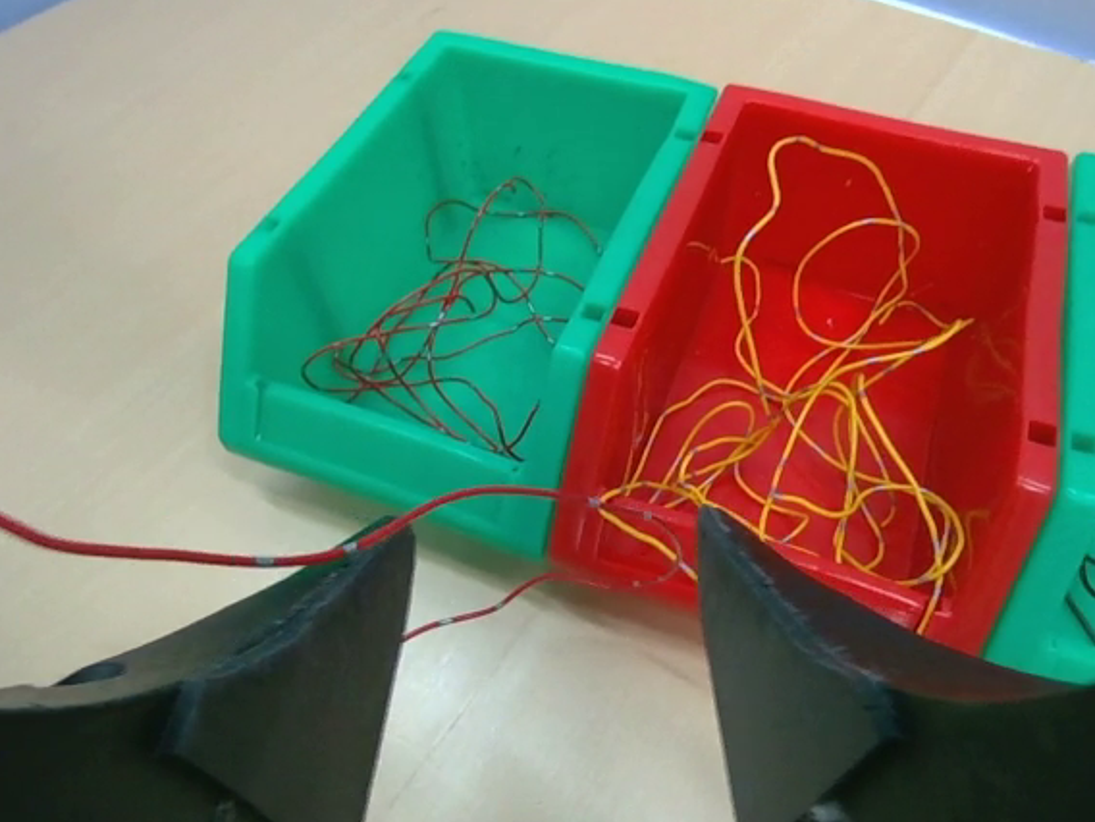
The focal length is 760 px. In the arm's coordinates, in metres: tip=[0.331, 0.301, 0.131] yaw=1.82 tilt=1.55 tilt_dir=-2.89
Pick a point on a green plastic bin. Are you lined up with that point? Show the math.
Green plastic bin: pixel (479, 112)
Where the gripper would land if lowered straight down: (577, 710)
Offset right in the picture ≈ -0.038 m
Offset up in the picture ≈ 0.224 m
Picture right, in the arm's axes = (cos(yaw), sin(yaw)) = (cos(1.82), sin(1.82)) = (-0.247, 0.969)
Picture up, in the arm's axes = (-sin(yaw), cos(yaw)) = (-0.969, -0.247)
Move = offset right × picture right + offset up × picture up = -0.038 × (-0.247, 0.969) + 0.224 × (-0.969, -0.247) = (-0.208, -0.092) m
Target = tip + move = (0.331, 0.301) + (-0.208, -0.092) = (0.123, 0.209) m
Distance to move = √((-0.208)² + (-0.092)²) = 0.227 m
Lined up (within 0.02 m)? 0.227 ≥ 0.02, so no
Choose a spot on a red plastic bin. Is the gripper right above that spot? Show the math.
Red plastic bin: pixel (970, 411)
Where the gripper would land if lowered straight down: (577, 710)
Offset right in the picture ≈ 0.126 m
Offset up in the picture ≈ 0.074 m
Picture right, in the arm's axes = (cos(yaw), sin(yaw)) = (cos(1.82), sin(1.82)) = (-0.247, 0.969)
Picture up, in the arm's axes = (-sin(yaw), cos(yaw)) = (-0.969, -0.247)
Move = offset right × picture right + offset up × picture up = 0.126 × (-0.247, 0.969) + 0.074 × (-0.969, -0.247) = (-0.103, 0.104) m
Target = tip + move = (0.331, 0.301) + (-0.103, 0.104) = (0.228, 0.405) m
Distance to move = √((-0.103)² + 0.104²) = 0.146 m
Lined up (within 0.02 m)? 0.146 ≥ 0.02, so no
